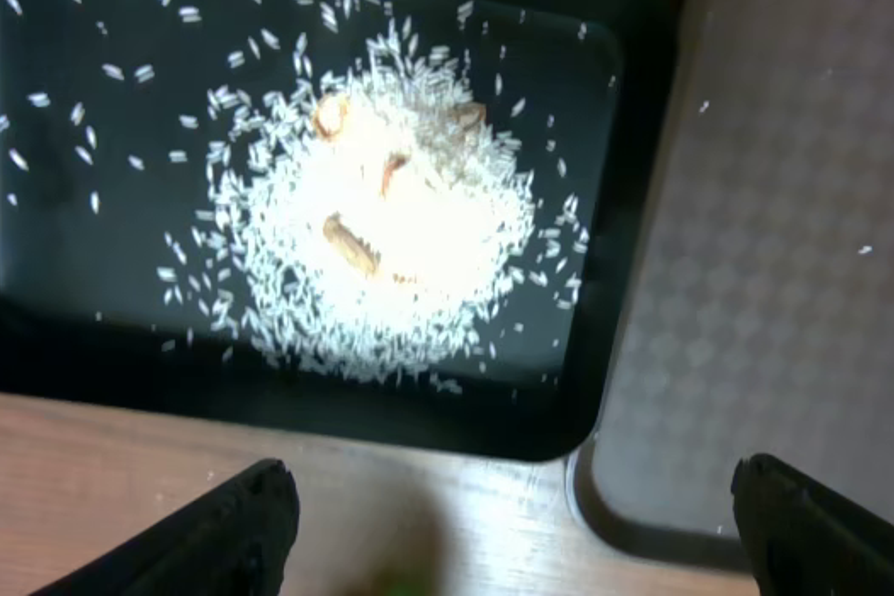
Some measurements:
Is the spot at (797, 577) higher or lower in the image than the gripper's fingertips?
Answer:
Lower.
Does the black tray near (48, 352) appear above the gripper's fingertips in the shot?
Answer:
Yes.
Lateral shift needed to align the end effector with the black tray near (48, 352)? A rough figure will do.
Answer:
Left: 8 in.
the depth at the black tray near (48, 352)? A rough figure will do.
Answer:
9 in.
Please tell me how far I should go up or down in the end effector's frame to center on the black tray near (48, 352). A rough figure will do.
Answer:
Down: 2 in.
